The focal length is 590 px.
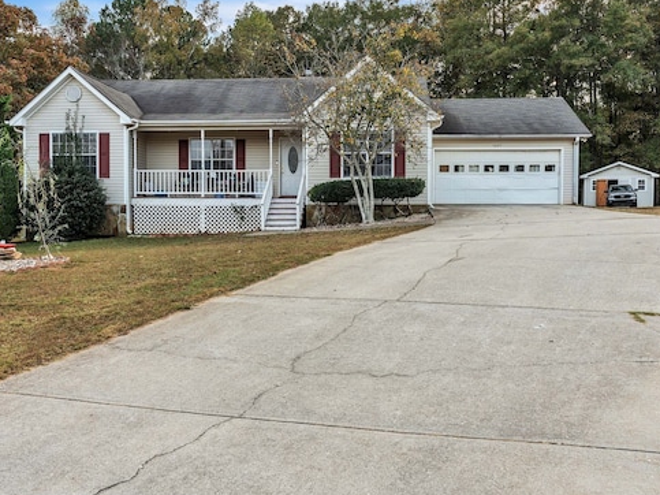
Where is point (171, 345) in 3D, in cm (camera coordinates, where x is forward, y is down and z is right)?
(551, 91, -148)

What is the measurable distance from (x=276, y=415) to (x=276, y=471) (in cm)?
77

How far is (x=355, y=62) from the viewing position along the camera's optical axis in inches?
615

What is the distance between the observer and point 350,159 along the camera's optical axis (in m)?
17.9

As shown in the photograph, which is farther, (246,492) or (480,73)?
(480,73)

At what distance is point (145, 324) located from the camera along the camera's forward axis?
6.24m

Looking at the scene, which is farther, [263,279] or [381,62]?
[381,62]

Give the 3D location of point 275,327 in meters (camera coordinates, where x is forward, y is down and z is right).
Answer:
(6.00, 0.81, -0.56)

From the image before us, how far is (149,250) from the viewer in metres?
13.0

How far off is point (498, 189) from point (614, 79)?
1209 centimetres

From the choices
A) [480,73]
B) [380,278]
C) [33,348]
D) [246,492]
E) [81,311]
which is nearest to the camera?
[246,492]

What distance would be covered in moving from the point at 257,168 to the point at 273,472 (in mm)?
16585

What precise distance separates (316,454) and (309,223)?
15.2 metres

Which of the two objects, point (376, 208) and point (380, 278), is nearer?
point (380, 278)

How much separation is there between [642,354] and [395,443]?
2.68 m

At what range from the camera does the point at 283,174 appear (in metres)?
19.3

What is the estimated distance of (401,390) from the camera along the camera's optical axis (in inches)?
168

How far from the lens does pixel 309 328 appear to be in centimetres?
591

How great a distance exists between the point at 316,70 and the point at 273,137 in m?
2.52

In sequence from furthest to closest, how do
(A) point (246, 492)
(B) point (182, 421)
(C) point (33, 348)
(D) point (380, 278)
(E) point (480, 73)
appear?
(E) point (480, 73) → (D) point (380, 278) → (C) point (33, 348) → (B) point (182, 421) → (A) point (246, 492)

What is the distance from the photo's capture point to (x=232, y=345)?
546 cm

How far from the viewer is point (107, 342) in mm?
5633

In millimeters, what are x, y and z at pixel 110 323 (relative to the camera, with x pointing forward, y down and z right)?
(6263, 803, -2335)
